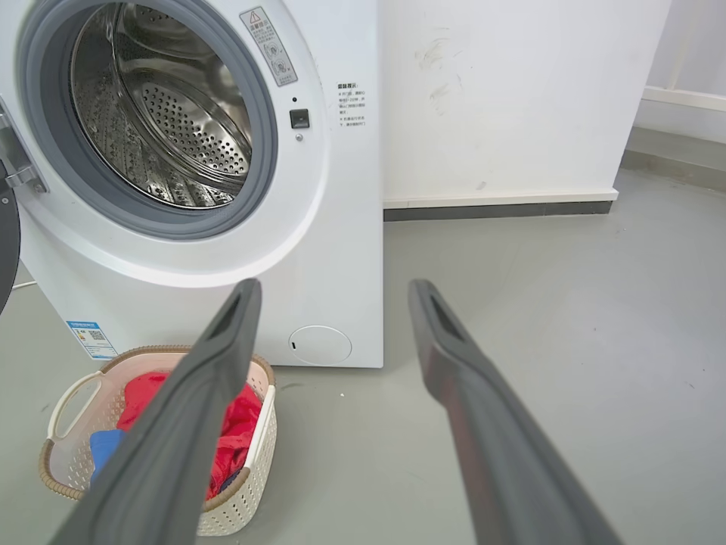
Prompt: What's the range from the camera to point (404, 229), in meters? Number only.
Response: 1.139

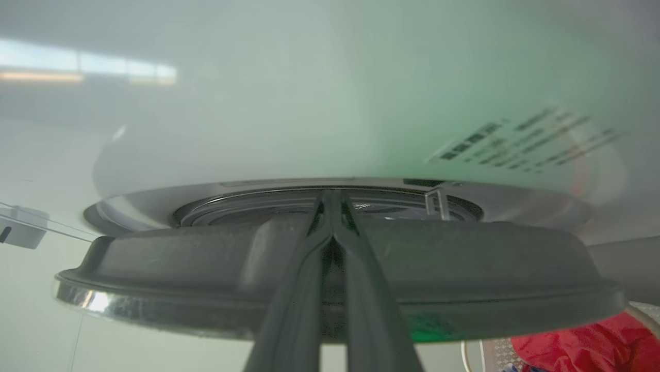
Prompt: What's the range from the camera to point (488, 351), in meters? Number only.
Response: 0.471

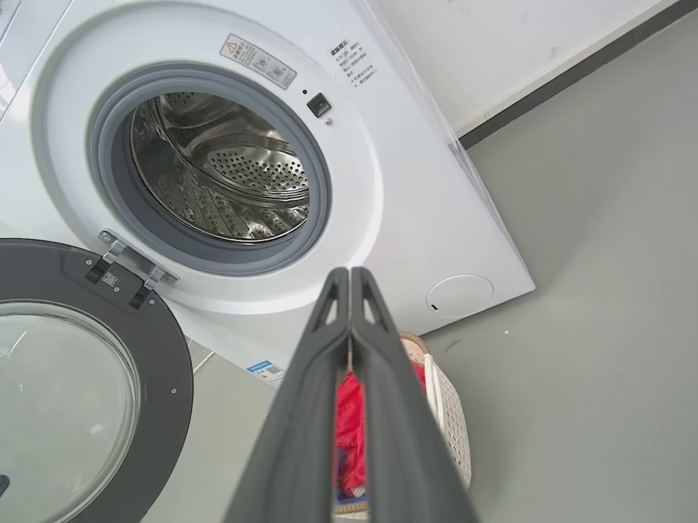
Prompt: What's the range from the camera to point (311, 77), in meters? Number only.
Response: 0.403

